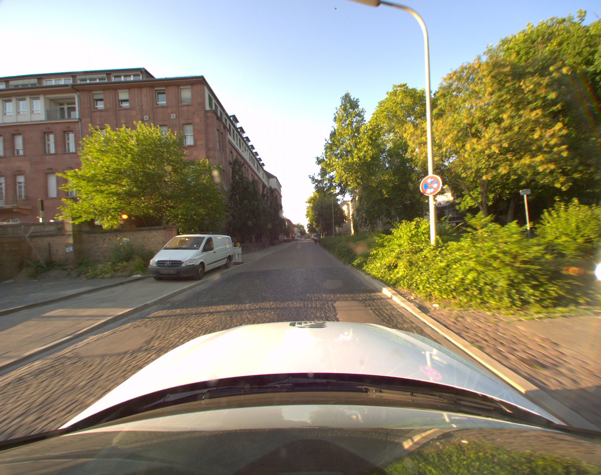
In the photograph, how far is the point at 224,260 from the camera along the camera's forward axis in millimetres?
11842

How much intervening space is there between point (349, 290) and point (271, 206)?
43.9 metres

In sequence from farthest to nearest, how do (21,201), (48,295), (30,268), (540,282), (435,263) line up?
(21,201) → (30,268) → (48,295) → (435,263) → (540,282)

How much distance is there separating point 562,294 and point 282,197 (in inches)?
2731

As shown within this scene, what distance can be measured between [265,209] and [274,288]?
25.1 metres

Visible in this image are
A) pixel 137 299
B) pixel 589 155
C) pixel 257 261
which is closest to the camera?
pixel 137 299

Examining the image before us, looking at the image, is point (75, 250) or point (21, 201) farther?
point (21, 201)

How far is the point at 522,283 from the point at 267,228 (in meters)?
35.5

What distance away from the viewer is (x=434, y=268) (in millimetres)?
5575

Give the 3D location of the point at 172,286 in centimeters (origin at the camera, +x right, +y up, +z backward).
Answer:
(-504, -188, -855)

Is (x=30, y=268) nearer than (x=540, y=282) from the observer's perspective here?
No

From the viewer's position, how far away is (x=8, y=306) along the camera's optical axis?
255 inches

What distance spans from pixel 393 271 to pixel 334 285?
1957 mm

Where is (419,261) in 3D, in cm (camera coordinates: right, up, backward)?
(309, -68, -605)

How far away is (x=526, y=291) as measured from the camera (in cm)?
429

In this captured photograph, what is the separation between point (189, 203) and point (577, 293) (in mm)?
14002

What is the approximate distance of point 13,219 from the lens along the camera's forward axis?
23368 mm

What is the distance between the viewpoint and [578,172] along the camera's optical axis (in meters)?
10.5

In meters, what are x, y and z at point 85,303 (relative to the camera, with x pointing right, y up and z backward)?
(-6.17, -1.88, -6.33)

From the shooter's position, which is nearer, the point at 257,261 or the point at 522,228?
the point at 522,228

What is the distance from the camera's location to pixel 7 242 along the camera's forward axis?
10691 mm

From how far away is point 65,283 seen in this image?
10265mm

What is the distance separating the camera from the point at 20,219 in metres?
23.4
